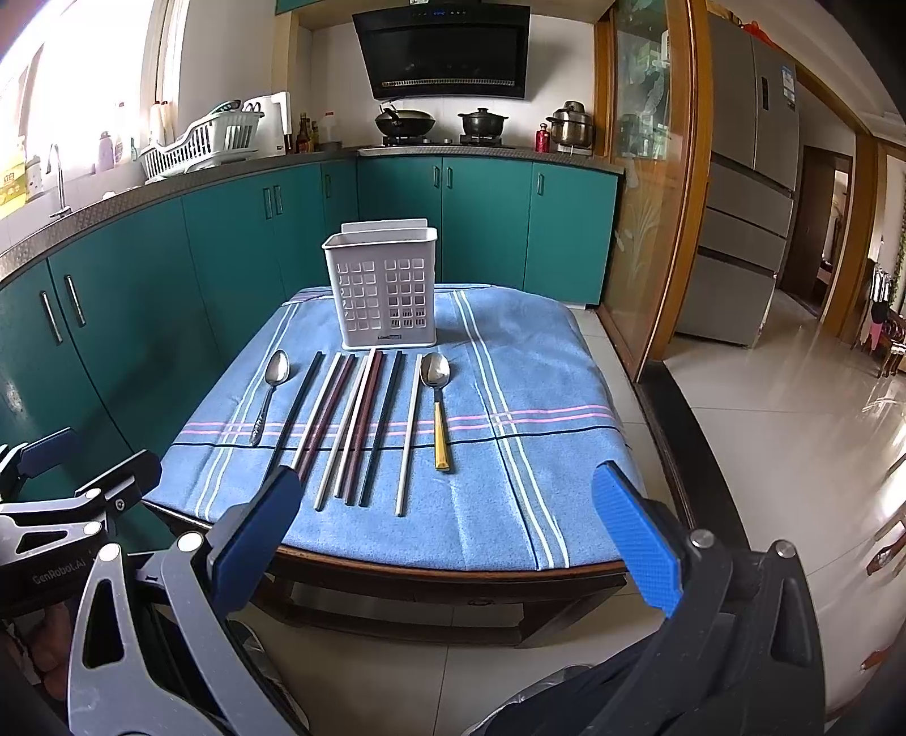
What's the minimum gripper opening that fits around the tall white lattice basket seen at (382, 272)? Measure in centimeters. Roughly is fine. Probably around 14 cm.
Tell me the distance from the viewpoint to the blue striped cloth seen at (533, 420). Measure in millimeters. Approximately 376 mm.
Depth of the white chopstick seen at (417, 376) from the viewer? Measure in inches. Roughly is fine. Somewhere near 17 in.
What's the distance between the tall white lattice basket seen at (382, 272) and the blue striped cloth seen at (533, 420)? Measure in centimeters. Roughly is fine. They're about 26 cm apart.
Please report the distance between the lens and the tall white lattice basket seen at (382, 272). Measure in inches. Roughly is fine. The tall white lattice basket seen at (382, 272) sits about 17 in away.
